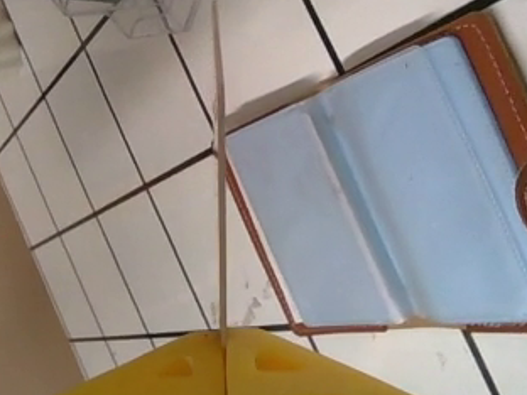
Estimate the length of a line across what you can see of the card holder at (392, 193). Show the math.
True size ~ 9.9 cm
Opposite edges: (364, 66), (483, 328)
Size in the image = sqrt((483 - 364)**2 + (328 - 66)**2) = 288 px
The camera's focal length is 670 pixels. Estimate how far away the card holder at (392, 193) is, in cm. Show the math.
Depth = focal length * true size / size in the image = 670 * 9.9 / 288 = 23.0 cm
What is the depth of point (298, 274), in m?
0.300
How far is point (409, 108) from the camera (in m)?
0.225
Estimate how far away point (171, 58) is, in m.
0.355
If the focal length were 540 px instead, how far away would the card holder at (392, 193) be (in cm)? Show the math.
Depth = focal length * true size / size in the image = 540 * 9.9 / 288 = 18.6 cm
